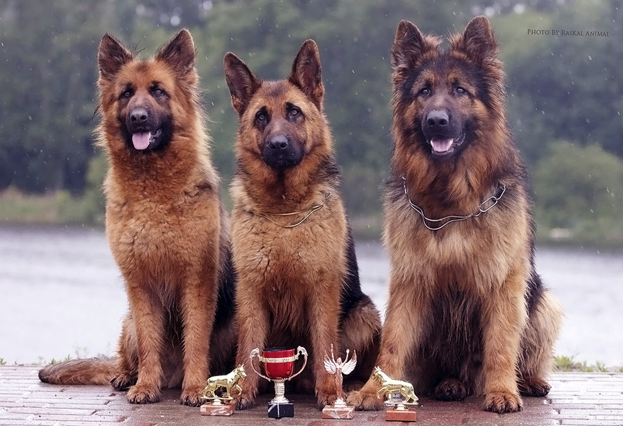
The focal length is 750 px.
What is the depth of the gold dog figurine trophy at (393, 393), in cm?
405.5
